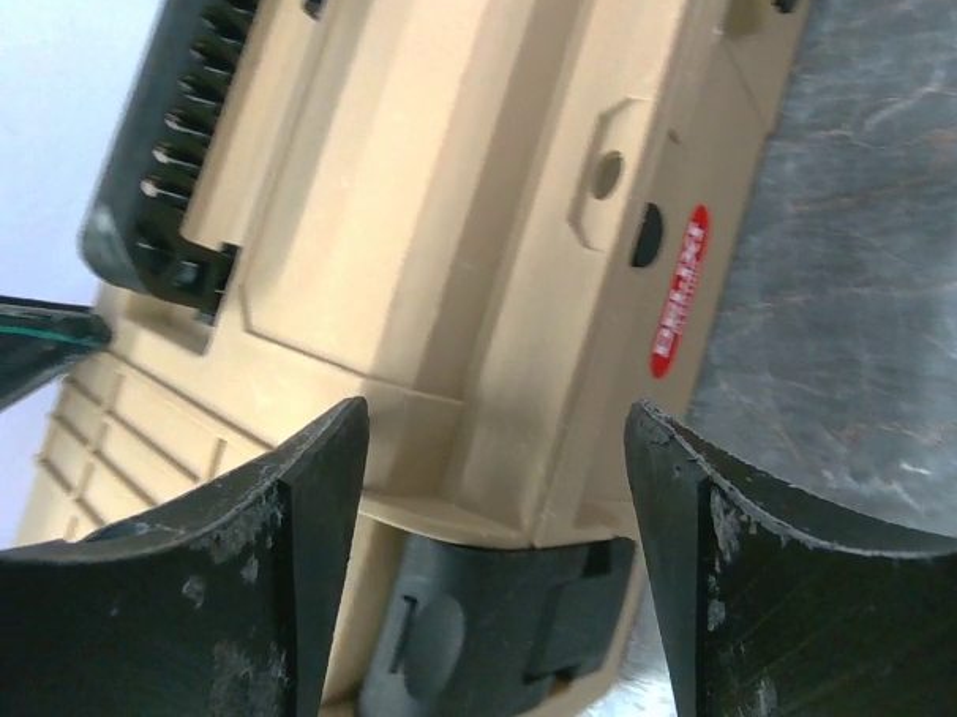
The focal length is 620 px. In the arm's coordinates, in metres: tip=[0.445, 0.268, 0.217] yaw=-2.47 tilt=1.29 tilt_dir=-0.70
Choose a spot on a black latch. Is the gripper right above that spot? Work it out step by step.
Black latch: at (485, 626)
Going straight down, the gripper lands at: (532, 425)
Gap right in the picture: about -0.015 m
Gap up in the picture: about -0.049 m
Picture right, in the arm's axes = (cos(yaw), sin(yaw)) = (cos(-2.47), sin(-2.47)) = (-0.783, -0.622)
Picture up, in the arm's axes = (-sin(yaw), cos(yaw)) = (0.622, -0.783)
Move = gap right * picture right + gap up * picture up = -0.015 * (-0.783, -0.622) + (-0.049) * (0.622, -0.783) = (-0.019, 0.048) m
Goal = tip + move = (0.445, 0.268) + (-0.019, 0.048) = (0.426, 0.316) m
Length of the move = sqrt((-0.019)^2 + 0.048^2) = 0.052 m
Lined up (within 0.02 m)? 0.052 >= 0.02, so no
